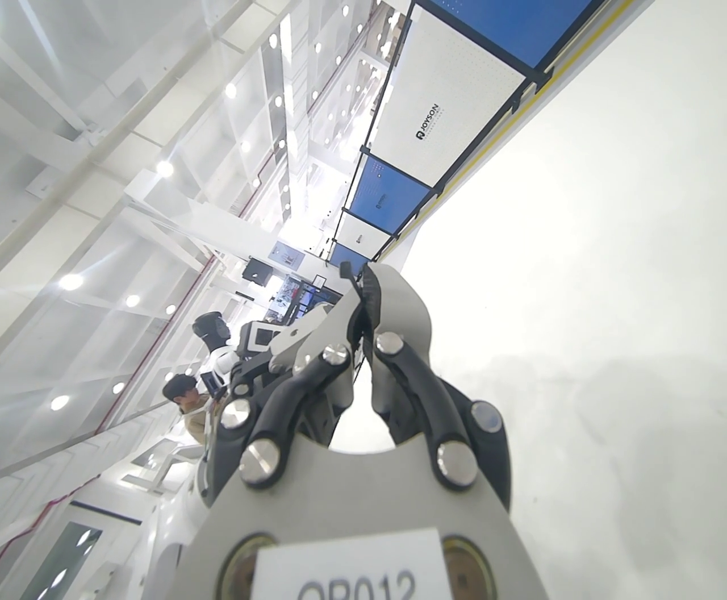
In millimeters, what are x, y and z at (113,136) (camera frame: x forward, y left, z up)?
(2698, 2880, 1543)

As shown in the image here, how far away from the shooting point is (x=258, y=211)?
481.1 centimetres

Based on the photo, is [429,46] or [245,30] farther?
[245,30]

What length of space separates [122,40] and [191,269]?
2.996m

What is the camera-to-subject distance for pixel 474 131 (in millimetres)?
1737

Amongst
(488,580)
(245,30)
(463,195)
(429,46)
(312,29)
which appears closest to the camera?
(488,580)

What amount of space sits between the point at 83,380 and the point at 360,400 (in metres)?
5.104

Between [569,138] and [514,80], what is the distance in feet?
5.433

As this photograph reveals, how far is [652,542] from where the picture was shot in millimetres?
99

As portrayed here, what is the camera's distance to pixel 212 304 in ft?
15.766

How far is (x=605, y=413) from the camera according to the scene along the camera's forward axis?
0.134m

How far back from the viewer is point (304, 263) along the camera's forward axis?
3.541 m

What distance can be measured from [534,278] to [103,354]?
212.97 inches

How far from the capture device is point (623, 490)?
11.5 centimetres

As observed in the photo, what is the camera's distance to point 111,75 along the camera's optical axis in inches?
100.33

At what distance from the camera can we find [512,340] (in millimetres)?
217

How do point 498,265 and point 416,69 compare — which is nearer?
point 498,265

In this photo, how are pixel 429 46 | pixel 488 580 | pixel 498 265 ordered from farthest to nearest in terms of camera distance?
pixel 429 46 → pixel 498 265 → pixel 488 580

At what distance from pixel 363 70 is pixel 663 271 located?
264.04 inches

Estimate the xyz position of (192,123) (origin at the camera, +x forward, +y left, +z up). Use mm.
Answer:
(3035, 2282, 1892)

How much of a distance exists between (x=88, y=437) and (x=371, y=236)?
5.197m

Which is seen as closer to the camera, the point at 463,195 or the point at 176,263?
the point at 463,195

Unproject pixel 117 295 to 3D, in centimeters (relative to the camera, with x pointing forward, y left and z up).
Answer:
(347.1, 363.1, -19.5)
